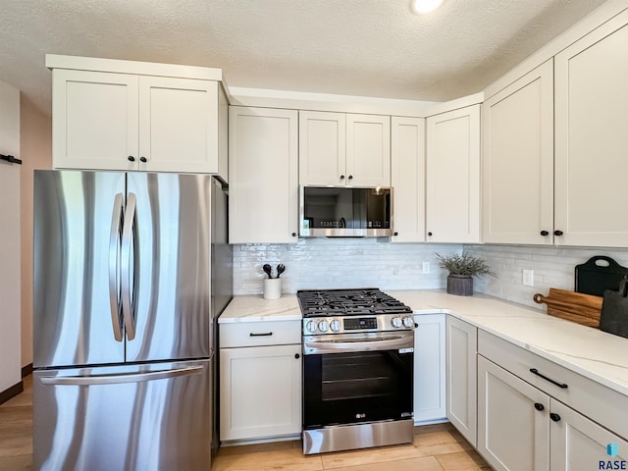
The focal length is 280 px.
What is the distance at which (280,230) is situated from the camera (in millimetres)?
2227

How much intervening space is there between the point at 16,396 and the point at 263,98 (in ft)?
11.2

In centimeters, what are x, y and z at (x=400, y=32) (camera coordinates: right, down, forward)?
(54, -125, 173)

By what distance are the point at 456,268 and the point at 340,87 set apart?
191 cm

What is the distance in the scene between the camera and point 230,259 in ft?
7.60

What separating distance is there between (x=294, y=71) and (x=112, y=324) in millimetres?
2102

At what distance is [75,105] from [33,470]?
2.04 m

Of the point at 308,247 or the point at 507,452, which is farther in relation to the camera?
the point at 308,247

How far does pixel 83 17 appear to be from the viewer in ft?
5.28

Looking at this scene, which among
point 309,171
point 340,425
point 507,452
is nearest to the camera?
point 507,452

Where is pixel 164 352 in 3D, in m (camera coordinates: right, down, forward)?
(-0.85, 0.67, 1.59)

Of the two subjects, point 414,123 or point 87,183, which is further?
point 414,123

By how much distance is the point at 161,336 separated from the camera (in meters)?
1.59

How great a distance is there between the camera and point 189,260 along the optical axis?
1.62 m

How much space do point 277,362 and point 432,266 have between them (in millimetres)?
1727

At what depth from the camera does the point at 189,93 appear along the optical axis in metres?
1.74

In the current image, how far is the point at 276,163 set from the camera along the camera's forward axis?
7.25 feet

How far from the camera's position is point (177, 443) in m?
1.60

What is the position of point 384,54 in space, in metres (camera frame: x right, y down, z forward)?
(0.49, -1.26, 1.94)

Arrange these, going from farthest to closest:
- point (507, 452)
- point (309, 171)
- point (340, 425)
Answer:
1. point (309, 171)
2. point (340, 425)
3. point (507, 452)

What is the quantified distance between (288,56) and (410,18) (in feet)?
2.69

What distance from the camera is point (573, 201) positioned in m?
1.48
